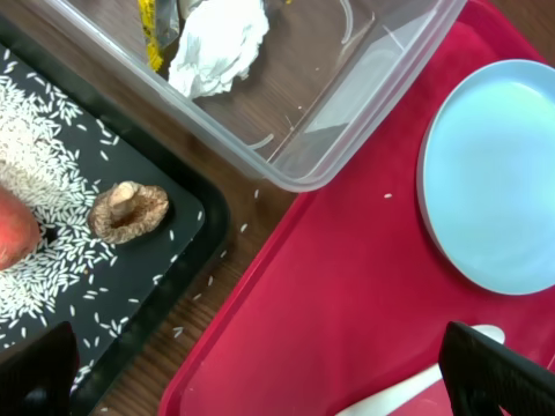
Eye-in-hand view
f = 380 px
- what is distance of pixel <141, 145> to the camera
(in centimetres) Format: JSON
- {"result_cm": 23.4}
- Is pixel <168, 349> located more distant from the camera compared to pixel <421, 31>? Format: JSON
- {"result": true}
- Would you say pixel <231, 200> sits under 20 centimeters away from the camera? Format: JSON
- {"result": false}
